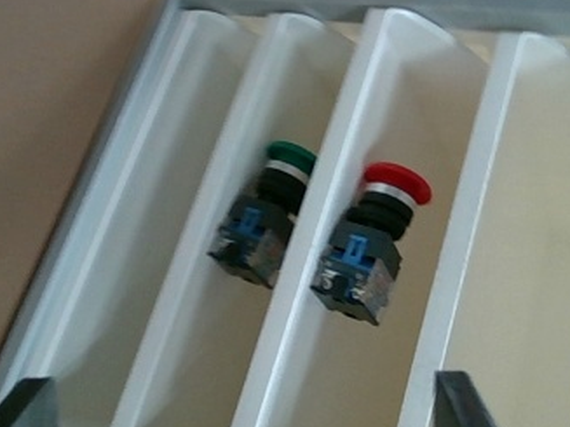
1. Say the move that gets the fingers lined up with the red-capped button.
0.063 m right and 0.028 m up, then it's aligned.
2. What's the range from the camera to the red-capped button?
Roughly 0.344 m from the viewpoint.
